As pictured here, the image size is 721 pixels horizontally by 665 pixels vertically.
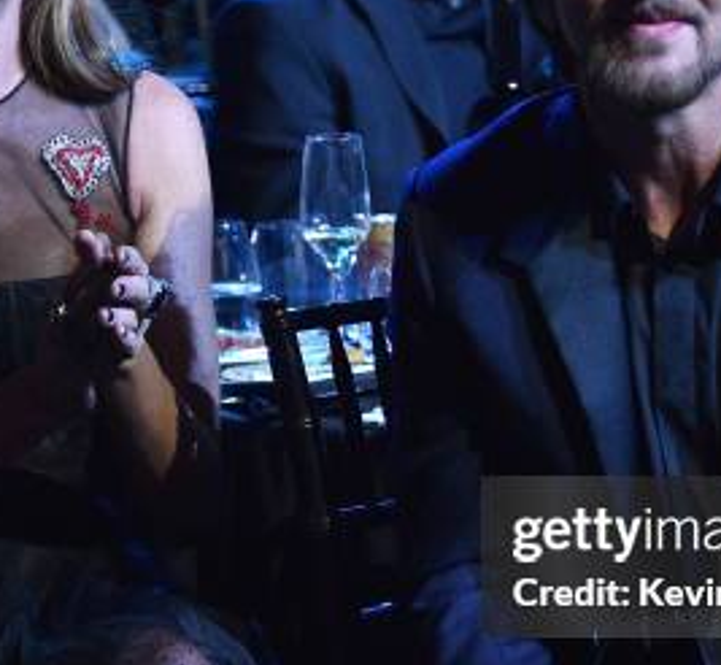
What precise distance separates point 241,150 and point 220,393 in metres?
1.41

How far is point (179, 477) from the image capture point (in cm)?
324

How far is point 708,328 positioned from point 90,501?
2.78 ft

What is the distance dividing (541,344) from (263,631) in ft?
3.51

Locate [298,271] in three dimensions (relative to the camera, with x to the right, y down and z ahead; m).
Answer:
(-0.10, -0.10, 4.19)

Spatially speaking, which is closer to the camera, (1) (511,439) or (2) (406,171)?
(1) (511,439)

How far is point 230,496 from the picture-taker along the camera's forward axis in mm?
3667

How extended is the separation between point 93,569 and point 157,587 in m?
0.08

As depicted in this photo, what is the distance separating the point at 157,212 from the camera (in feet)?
11.2

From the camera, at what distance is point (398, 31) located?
5007 millimetres

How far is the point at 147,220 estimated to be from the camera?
11.2ft

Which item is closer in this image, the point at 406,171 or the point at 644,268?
the point at 644,268

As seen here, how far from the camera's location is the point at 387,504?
3190mm

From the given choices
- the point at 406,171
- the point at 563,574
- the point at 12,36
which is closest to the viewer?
the point at 563,574

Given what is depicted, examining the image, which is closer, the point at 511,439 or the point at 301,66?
the point at 511,439

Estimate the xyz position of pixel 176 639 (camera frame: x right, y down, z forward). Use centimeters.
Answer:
(-21, 34, 296)

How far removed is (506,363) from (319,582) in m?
0.39

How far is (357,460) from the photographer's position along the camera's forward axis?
3.24m

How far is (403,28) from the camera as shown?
502cm

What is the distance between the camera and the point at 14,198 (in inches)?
132

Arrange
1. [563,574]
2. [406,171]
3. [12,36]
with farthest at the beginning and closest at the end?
1. [406,171]
2. [12,36]
3. [563,574]

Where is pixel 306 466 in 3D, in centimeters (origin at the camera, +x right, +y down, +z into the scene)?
(-6, 16, 308)

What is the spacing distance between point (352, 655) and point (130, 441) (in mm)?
381
